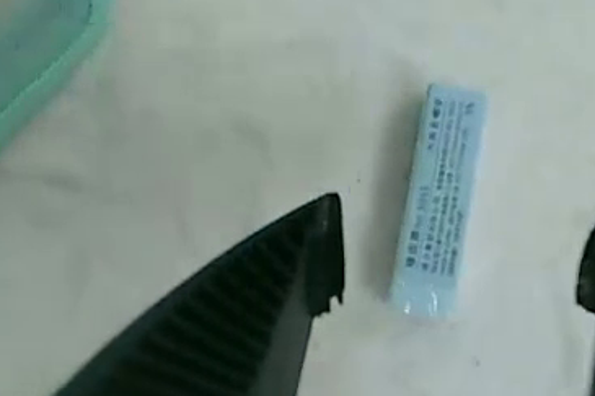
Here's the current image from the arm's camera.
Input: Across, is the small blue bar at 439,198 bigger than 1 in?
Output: No
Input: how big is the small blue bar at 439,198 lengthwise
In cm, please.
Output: around 5.7 cm
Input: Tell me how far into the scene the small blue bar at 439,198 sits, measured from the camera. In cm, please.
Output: 18.0 cm or so.
